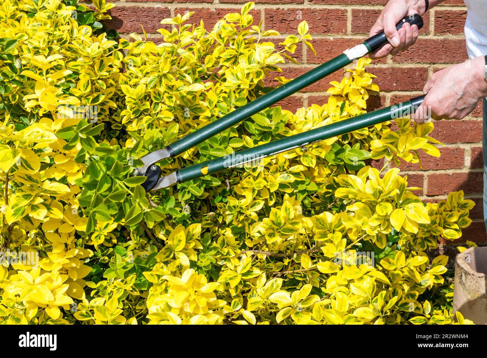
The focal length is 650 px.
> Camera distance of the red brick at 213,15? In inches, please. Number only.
61.1
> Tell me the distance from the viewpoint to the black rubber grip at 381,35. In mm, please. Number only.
1287
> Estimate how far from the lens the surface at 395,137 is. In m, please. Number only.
1.227
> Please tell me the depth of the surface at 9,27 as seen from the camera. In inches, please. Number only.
54.2
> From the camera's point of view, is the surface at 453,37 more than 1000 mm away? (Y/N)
Y
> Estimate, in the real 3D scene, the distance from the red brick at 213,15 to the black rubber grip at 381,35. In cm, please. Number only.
45.1
